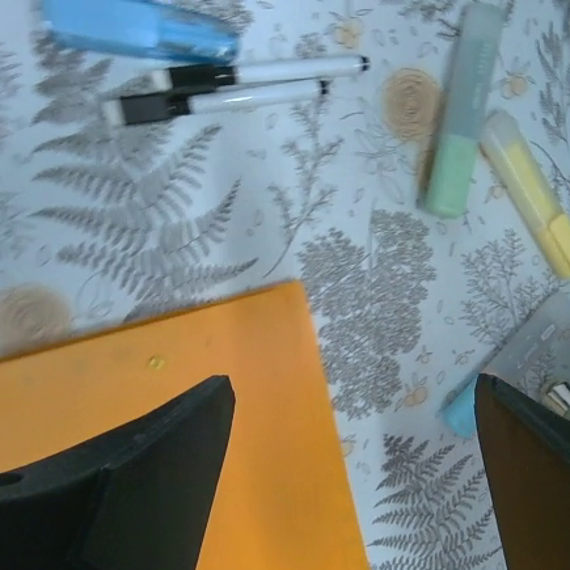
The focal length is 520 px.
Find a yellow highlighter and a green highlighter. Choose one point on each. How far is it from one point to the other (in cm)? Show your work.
Yellow highlighter: at (506, 150), depth ≈ 30.5 cm
Green highlighter: at (463, 123), depth ≈ 29.0 cm
Offset in the image plane ≈ 3.0 cm
Depth offset = 30.5 - 29.0 = 1.5 cm
Straight-line distance = sqrt(offset in the image plane^2 + depth offset^2) = sqrt(3.0^2 + 1.5^2) = 3.4 cm
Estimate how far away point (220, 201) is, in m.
0.275
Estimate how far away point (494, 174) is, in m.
0.320
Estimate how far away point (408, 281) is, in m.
0.319
